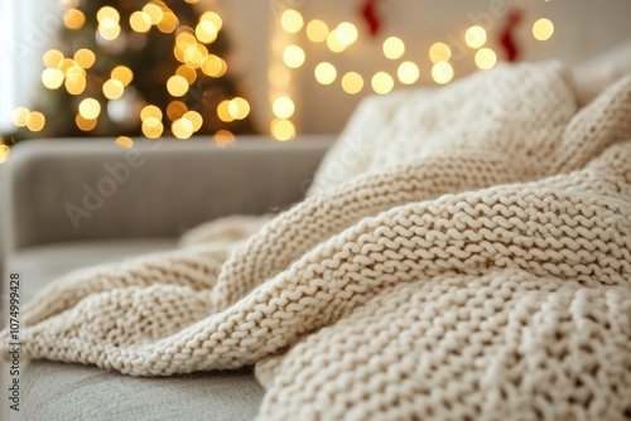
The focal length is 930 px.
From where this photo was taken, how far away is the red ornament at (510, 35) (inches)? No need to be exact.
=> The distance between the lens and the red ornament at (510, 35) is 130 inches.
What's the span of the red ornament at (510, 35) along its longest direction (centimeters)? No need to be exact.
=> The longest visible dimension of the red ornament at (510, 35) is 18 centimeters.
